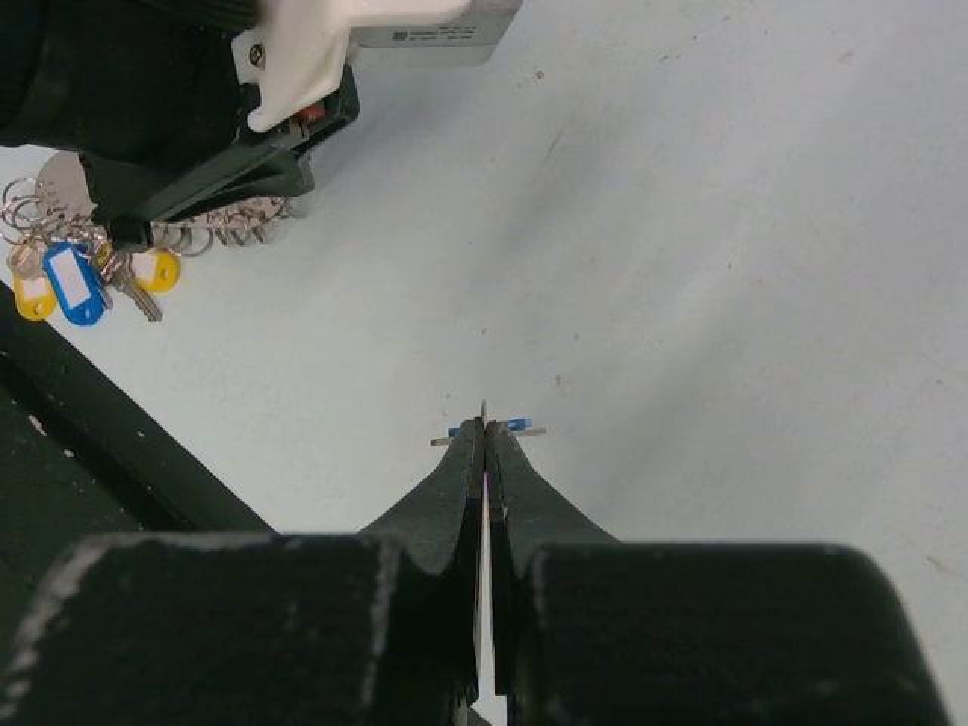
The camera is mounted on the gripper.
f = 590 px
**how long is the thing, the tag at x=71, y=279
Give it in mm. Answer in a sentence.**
In real life, the tag at x=71, y=279 is about 47 millimetres long.

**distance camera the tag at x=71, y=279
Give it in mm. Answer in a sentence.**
The tag at x=71, y=279 has a depth from the camera of 307 millimetres.

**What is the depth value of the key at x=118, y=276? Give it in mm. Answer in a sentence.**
From the viewpoint of this photo, the key at x=118, y=276 is 304 millimetres away.

